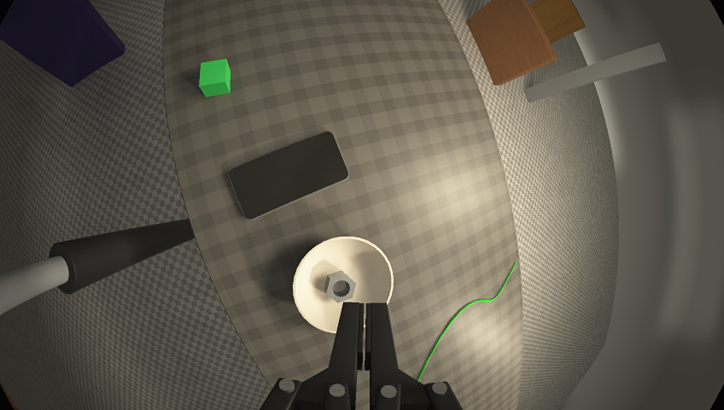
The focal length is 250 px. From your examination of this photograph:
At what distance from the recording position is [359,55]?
1.202 feet

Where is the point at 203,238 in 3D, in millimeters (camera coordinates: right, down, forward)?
(-219, 47, 298)

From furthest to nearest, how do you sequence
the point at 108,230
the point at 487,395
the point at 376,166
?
the point at 108,230
the point at 487,395
the point at 376,166

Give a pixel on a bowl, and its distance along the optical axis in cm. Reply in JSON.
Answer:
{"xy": [335, 260], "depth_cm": 35.3}

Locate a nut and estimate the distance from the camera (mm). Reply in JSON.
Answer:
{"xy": [345, 291], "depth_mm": 348}

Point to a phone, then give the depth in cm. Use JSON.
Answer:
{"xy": [288, 174], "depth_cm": 32.8}

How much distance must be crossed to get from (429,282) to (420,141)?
23.9cm

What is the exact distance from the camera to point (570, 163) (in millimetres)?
1888

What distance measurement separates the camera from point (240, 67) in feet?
1.011

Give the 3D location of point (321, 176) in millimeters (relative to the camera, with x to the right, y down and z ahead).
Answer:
(-56, -39, 342)

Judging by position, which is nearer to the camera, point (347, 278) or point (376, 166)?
point (347, 278)

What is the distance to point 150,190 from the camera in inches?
34.84

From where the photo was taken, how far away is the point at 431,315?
1.350ft

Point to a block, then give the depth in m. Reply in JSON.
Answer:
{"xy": [215, 78], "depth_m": 0.265}

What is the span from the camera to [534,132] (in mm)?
1667

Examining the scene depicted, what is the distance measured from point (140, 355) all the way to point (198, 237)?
4.500ft

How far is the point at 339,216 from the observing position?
1.177ft

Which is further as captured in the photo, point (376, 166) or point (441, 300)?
point (441, 300)

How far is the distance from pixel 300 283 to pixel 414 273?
0.188 metres

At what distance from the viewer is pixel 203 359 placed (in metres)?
0.947

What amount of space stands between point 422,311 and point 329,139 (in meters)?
0.322
